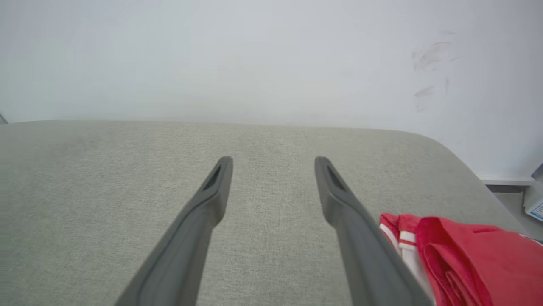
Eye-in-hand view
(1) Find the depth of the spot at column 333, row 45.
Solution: 48.9 centimeters.
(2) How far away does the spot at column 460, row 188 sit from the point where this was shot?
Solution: 29.2 centimeters.
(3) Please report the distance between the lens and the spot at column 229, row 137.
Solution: 39.1 centimeters.
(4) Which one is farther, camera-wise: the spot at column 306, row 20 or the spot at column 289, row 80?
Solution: The spot at column 289, row 80.
